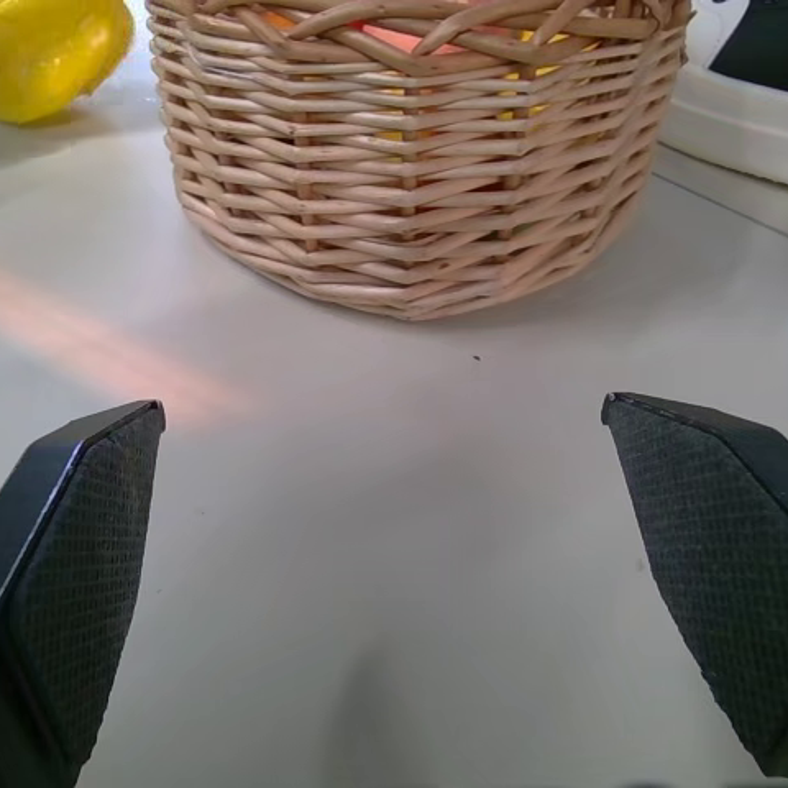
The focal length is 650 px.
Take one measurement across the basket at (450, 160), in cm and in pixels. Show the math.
Physical size ≈ 17.1 cm
Edges: (173, 160), (650, 160)
Size in pixels = 650 - 173 = 477 px
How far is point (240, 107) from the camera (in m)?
0.196
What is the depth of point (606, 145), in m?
0.194
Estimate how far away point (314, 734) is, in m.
0.124
